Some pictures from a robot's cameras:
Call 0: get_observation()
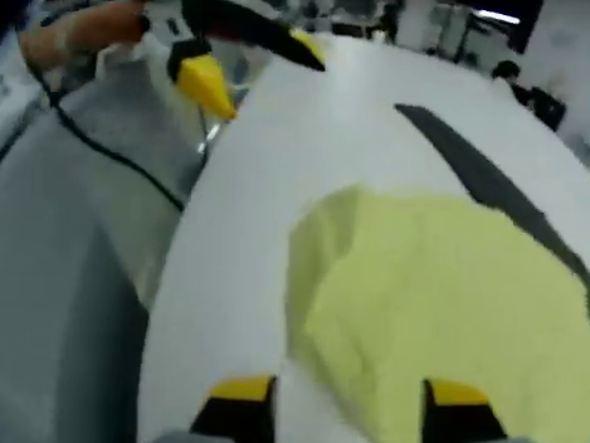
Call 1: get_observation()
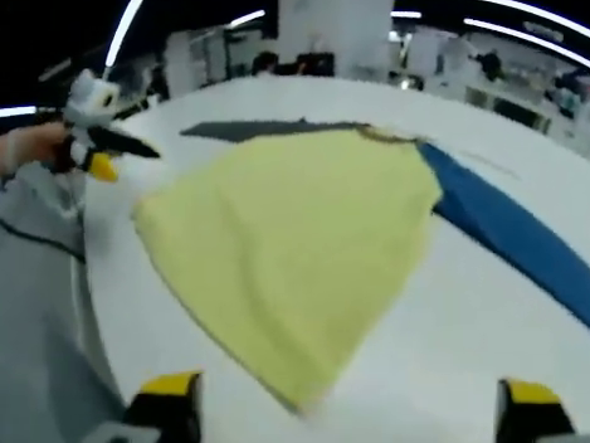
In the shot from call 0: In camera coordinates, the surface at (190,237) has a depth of 8.8 inches.
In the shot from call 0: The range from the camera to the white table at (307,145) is 12.9 inches.
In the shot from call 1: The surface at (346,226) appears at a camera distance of 9.9 inches.
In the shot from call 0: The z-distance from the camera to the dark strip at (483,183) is 12.0 inches.
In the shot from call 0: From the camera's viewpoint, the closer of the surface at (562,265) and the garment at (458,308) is the garment at (458,308).
